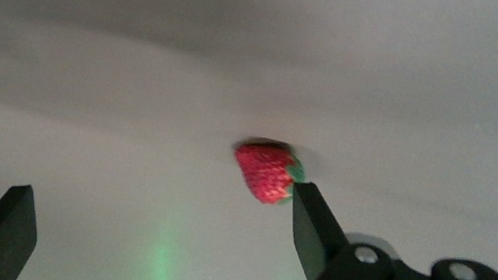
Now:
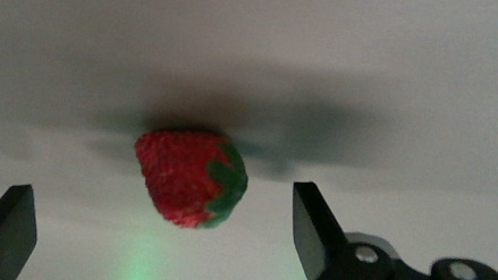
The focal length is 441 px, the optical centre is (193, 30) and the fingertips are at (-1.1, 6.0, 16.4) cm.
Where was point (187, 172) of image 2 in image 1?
[275, 168]
